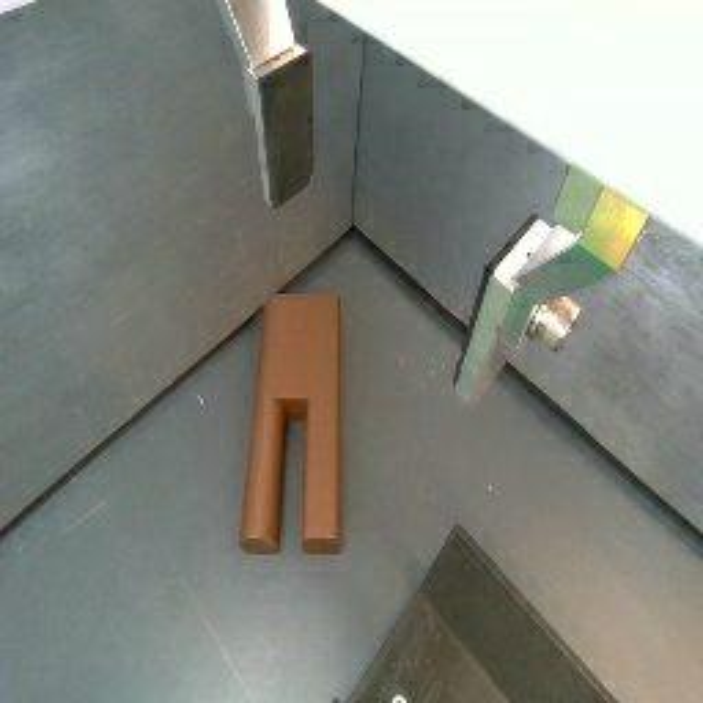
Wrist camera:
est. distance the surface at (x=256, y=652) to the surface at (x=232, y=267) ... 21 centimetres
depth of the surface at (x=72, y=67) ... 29 centimetres
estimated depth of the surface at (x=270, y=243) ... 37 centimetres
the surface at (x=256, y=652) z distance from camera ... 25 centimetres
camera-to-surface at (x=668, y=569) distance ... 27 centimetres
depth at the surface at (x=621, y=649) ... 25 centimetres
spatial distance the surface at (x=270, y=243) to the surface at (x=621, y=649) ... 33 centimetres
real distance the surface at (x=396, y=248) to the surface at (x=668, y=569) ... 26 centimetres
